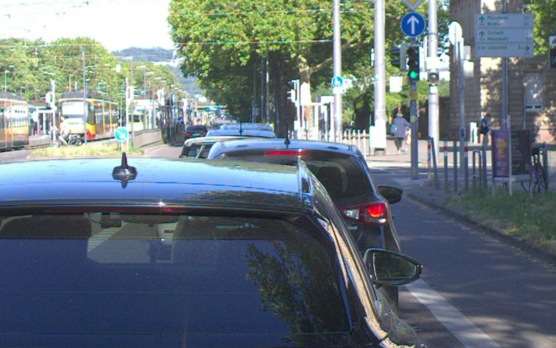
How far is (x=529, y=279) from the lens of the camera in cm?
2176

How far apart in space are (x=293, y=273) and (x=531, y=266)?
60.6ft

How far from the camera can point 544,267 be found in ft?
77.6

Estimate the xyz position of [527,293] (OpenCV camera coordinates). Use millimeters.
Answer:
(2392, 1137, 20187)

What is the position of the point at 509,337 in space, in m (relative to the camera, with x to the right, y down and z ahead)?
(1.75, 1.23, 15.88)

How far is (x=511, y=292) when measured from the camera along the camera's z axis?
66.7 ft

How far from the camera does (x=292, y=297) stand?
5.52m

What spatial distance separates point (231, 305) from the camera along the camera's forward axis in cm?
553

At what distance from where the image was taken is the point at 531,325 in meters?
16.9

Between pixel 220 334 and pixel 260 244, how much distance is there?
0.47 meters

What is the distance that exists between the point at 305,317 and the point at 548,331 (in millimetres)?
11440

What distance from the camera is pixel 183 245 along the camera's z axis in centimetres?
567

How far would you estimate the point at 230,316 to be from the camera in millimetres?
5270

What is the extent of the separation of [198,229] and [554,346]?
396 inches

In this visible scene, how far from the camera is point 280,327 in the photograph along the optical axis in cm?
533

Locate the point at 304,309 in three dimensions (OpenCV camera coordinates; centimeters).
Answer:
(7, 33, 519)
